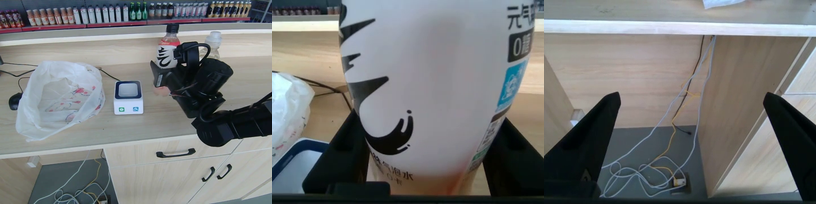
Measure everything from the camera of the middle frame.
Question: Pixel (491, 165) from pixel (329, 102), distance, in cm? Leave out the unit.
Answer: 42.4

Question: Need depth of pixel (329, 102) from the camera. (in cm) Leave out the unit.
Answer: 44.7

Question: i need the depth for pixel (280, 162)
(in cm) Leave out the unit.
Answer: 19.8

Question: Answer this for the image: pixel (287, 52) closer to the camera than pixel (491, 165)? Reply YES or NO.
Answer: NO

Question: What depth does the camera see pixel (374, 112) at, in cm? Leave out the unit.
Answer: 7.0

